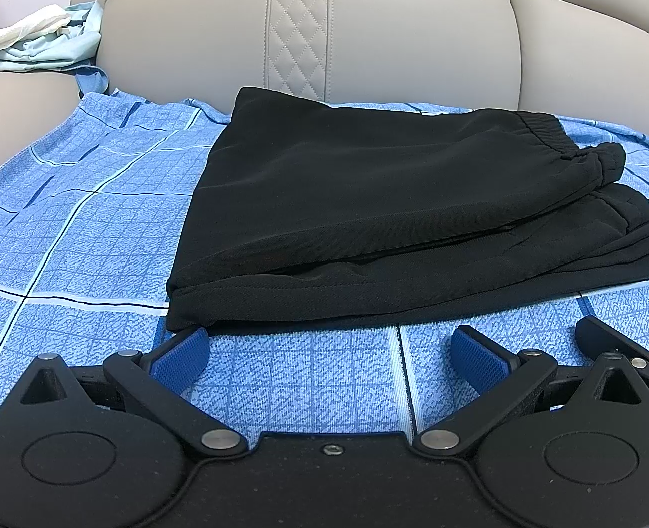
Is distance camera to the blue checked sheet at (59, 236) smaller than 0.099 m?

No

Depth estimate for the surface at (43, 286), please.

0.181 m

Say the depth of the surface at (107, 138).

0.388 m

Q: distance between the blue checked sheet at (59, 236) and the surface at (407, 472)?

0.265 m

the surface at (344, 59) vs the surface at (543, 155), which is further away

The surface at (344, 59)

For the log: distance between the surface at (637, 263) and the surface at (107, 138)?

0.538 m

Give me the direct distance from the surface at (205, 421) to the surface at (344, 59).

0.484 m

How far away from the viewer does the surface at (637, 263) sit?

0.170 m

